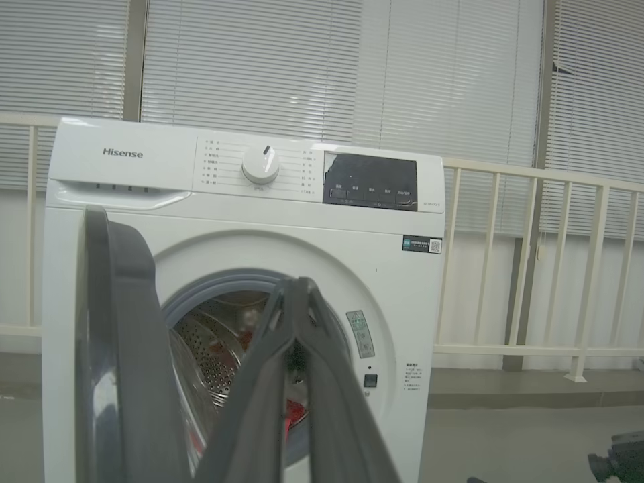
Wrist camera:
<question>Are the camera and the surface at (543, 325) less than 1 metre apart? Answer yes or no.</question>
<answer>no</answer>
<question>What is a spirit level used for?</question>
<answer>A spirit level is used to check whether a surface is perfectly horizontal or vertical.</answer>
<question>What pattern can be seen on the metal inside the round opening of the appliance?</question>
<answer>Small round holes</answer>
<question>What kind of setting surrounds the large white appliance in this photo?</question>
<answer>It stands on a grey floor in front of a pale railing and windows covered with blinds.</answer>
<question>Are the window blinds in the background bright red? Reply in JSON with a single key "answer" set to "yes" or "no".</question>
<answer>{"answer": "no"}</answer>
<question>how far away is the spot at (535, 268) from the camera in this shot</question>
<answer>approximately 1.62 metres</answer>
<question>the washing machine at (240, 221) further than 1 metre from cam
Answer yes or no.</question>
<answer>no</answer>
